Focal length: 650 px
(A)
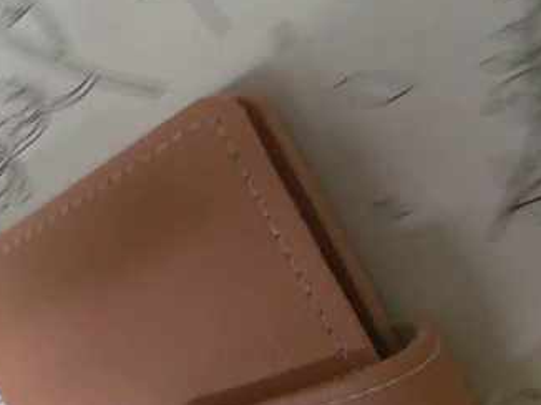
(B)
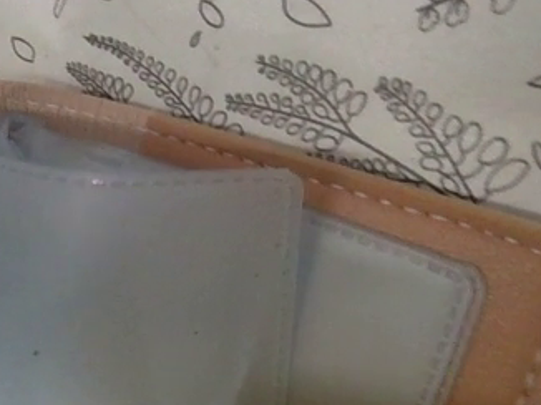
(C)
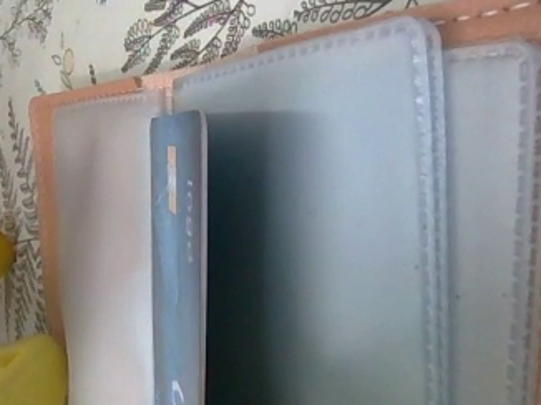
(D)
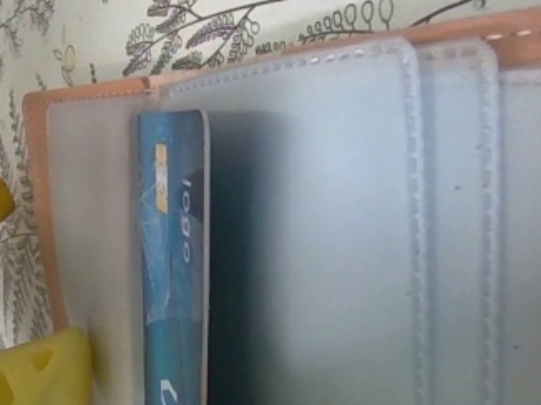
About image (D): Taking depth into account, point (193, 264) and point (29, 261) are 12.8 cm apart.
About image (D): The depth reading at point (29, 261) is 20.6 cm.
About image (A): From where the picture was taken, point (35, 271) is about 10.1 cm away.
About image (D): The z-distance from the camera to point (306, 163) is 9.6 cm.
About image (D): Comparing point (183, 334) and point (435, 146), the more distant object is point (183, 334).
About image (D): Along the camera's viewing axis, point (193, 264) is 9.9 cm out.
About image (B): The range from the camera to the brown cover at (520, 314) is 7.6 cm.
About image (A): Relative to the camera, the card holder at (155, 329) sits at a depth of 9.6 cm.
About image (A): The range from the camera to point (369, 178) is 9.7 cm.
